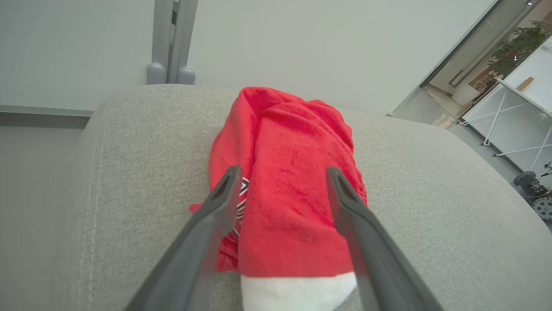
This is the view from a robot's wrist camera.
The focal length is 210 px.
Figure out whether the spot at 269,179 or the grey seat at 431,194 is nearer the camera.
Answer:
The spot at 269,179
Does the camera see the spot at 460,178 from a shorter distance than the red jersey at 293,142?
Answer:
No
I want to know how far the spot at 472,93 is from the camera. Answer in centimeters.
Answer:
367.9 cm
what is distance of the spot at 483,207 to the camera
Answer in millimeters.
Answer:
374 mm
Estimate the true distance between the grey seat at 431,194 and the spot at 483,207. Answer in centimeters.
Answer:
14.1 cm
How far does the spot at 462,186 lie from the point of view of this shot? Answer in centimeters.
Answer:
40.2 cm
